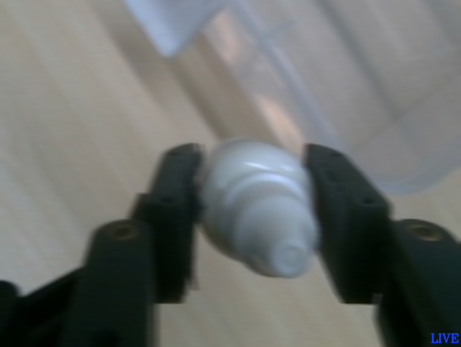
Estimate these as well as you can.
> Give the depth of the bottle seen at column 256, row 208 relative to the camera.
7.7 centimeters
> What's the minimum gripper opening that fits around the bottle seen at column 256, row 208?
2.6 centimeters
